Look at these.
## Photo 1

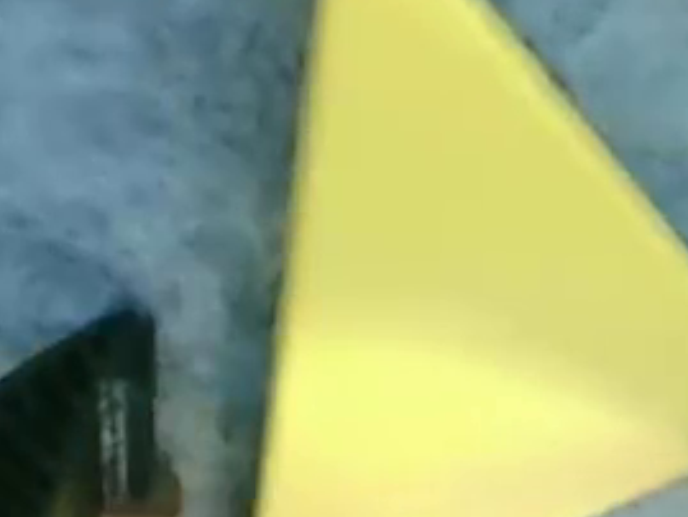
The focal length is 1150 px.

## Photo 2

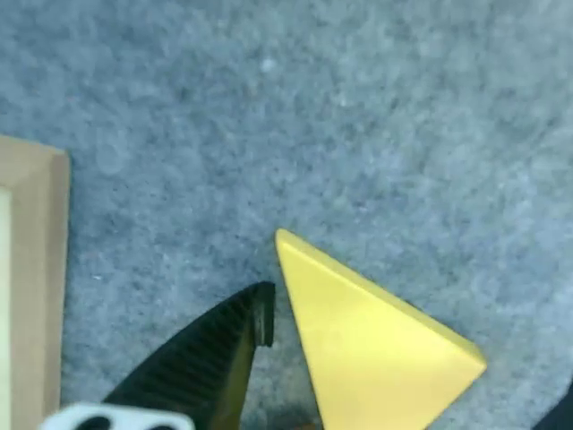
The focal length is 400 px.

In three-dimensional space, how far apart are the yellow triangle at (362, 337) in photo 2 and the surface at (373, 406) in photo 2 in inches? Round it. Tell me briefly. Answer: Roughly 1 inch in a straight line.
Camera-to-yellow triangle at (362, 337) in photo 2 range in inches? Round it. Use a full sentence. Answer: The camera is 4 inches from the yellow triangle at (362, 337) in photo 2.
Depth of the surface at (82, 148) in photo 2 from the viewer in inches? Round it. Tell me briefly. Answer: Maybe 4 inches.
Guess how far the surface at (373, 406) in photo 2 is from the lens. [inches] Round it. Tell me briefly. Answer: Maybe 5 inches.
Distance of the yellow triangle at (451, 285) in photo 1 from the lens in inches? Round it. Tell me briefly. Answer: Close to 4 inches.
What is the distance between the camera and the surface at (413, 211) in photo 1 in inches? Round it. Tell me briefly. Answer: The surface at (413, 211) in photo 1 sits about 4 inches away.
